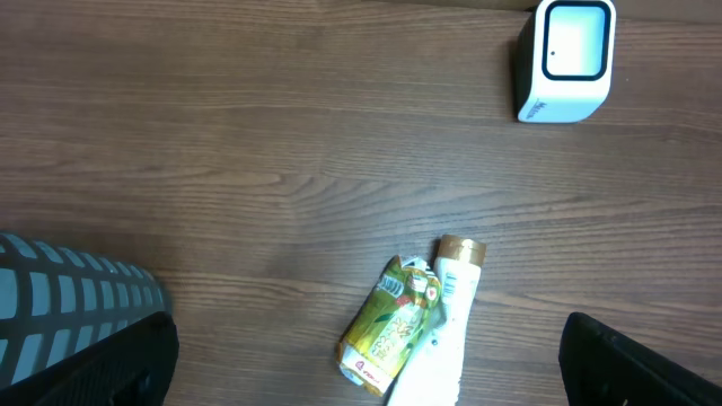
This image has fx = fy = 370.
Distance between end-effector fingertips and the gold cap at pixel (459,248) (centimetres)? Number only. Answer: 29.9
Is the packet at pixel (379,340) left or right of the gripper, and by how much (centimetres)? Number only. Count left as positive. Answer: -1.6
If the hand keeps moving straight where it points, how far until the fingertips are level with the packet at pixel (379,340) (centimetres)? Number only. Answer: 19.4
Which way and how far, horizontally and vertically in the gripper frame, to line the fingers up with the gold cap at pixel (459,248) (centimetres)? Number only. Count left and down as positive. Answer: [-9.9, 13.5]
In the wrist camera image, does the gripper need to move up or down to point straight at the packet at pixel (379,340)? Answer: down
